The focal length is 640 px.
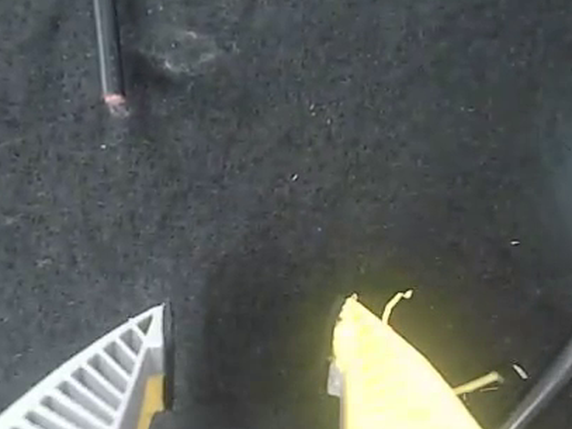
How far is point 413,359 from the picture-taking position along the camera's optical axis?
0.109m

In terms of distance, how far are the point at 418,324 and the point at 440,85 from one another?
0.169 ft

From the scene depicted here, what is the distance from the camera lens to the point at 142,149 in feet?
0.446

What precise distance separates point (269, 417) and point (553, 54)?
0.099 m

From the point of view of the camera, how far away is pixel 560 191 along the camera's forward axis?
144mm

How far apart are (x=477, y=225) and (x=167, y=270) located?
0.222 ft

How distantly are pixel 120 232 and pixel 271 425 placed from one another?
5.3cm

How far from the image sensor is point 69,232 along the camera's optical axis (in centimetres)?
13.5

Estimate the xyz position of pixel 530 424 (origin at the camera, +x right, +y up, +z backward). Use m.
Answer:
(0.053, -0.046, -0.143)

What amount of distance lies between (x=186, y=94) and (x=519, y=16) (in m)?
0.073

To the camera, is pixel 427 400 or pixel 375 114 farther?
pixel 375 114

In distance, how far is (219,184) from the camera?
0.451 ft

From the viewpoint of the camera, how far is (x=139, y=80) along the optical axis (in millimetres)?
136

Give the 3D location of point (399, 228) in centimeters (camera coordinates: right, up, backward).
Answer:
(2.5, -0.3, -14.1)

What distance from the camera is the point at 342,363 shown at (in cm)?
10.9

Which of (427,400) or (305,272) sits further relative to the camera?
(305,272)

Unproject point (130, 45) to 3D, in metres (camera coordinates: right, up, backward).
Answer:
(-0.033, 0.036, -0.136)

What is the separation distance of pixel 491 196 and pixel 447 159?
0.49 inches

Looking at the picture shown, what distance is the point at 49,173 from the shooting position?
13.4 centimetres

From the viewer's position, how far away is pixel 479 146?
0.143m
